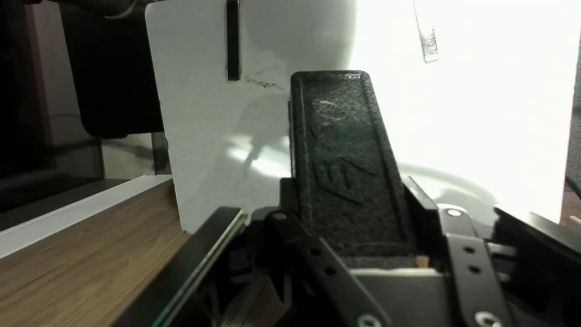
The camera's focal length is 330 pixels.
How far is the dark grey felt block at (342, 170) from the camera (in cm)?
16.0
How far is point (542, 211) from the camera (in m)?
0.234
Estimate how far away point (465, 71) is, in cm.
22.7
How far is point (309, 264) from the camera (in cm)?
8.9
